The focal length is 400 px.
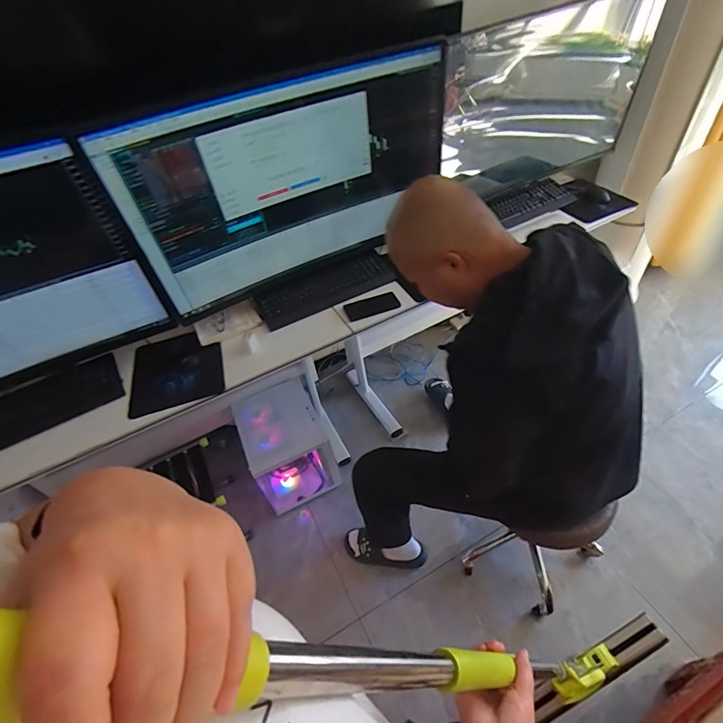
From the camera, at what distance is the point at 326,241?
1273mm

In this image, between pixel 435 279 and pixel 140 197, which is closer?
pixel 435 279

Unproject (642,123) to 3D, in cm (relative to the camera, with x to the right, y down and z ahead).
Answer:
(105.4, -89.1, 150.1)

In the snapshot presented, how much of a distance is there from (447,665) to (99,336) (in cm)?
118.5

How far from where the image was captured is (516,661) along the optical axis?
486 millimetres

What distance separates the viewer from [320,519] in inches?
61.77

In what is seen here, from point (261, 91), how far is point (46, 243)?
25.66 inches

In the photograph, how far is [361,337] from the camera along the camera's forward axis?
5.737ft

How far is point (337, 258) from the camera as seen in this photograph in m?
1.33

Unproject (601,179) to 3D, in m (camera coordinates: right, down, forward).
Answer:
(1.035, -0.784, 1.726)

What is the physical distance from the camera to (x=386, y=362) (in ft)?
6.69

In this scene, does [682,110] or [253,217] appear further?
[682,110]

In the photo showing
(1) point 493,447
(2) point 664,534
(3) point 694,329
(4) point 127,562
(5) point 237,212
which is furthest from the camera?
(3) point 694,329

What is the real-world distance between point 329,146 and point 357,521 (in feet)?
4.24

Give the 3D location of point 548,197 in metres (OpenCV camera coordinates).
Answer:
(0.704, -0.618, 1.506)

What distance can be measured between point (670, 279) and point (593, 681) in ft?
7.37

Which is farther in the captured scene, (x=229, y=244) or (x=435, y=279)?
(x=229, y=244)

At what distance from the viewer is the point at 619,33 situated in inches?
50.06

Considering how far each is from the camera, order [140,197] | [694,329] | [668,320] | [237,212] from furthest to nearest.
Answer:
1. [694,329]
2. [668,320]
3. [237,212]
4. [140,197]

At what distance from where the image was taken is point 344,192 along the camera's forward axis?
1.17m

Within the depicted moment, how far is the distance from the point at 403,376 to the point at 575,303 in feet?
4.44

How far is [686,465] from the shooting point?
152.3cm

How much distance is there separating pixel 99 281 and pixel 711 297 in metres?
2.78
